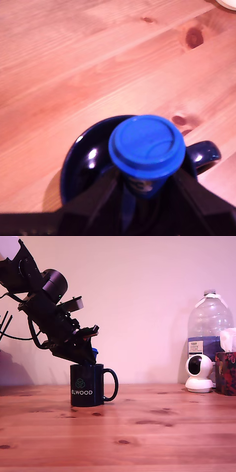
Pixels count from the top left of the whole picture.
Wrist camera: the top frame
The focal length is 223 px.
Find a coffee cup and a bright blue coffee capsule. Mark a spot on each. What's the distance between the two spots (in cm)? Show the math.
Coffee cup: pixel (82, 163), depth ≈ 14.9 cm
Bright blue coffee capsule: pixel (146, 147), depth ≈ 9.2 cm
Gap in the image plane ≈ 4.3 cm
Depth gap = 14.9 − 9.2 = 5.7 cm
Total distance = √(gap in the image plane² + depth gap²) = √(4.3² + 5.7²) = 7.1 cm
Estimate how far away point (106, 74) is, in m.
0.28
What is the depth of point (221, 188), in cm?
22.4
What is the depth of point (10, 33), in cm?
29.3
